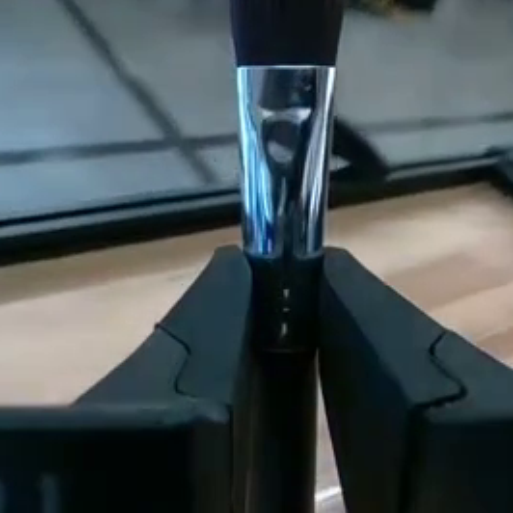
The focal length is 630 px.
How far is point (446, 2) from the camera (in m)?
4.332
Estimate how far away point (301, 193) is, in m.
0.095
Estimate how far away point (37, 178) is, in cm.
173.8
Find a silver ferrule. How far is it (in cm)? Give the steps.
Position in the image: (282, 91)
Opposite edges: (286, 66), (286, 257)
Apparent span = 257 - 66 = 191 px
Actual span ≈ 2.9 cm
Distance = focal length × actual span / apparent span = 630 × 2.9 / 191 = 9.6 cm
